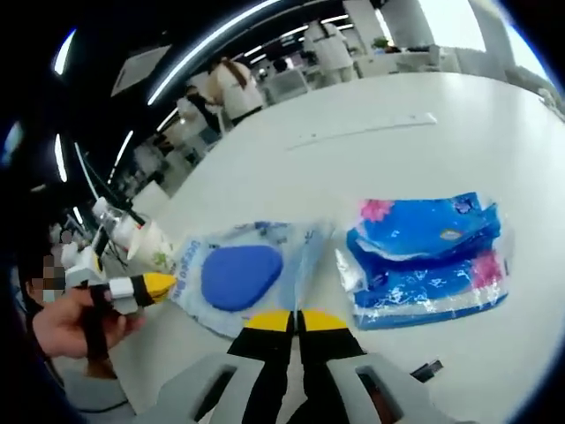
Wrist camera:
Between the blue tissue pack seen at x=427, y=256 and the spot at pixel x=230, y=314, the more distant from the lens is the spot at pixel x=230, y=314.
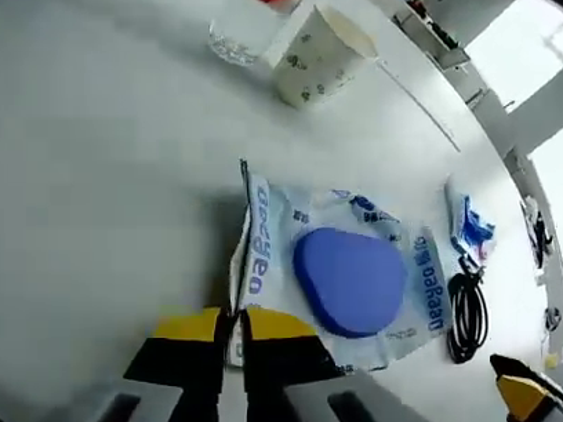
Between the paper cup seen at x=322, y=53 and the blue pack seen at x=469, y=232, the more distant from the lens is the blue pack.
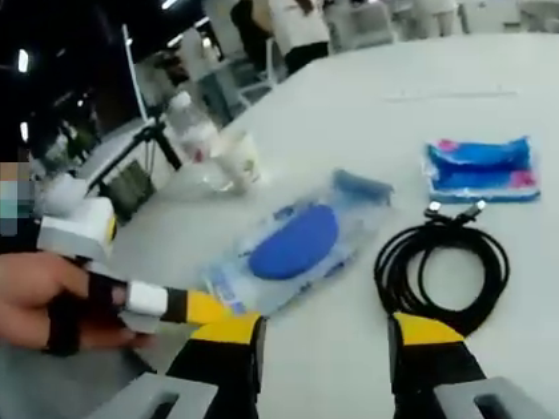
Between the spot at pixel x=265, y=103 and the spot at pixel x=340, y=92, the more distant from the lens is the spot at pixel x=265, y=103.
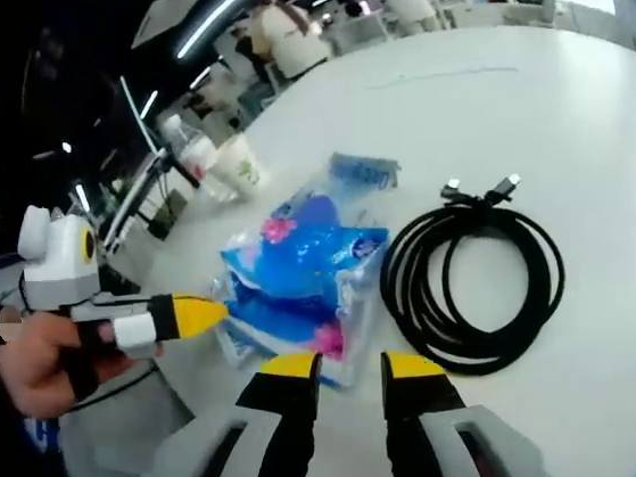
Between the spot at pixel x=236, y=115 and the spot at pixel x=468, y=401, the more distant from the lens is the spot at pixel x=236, y=115.
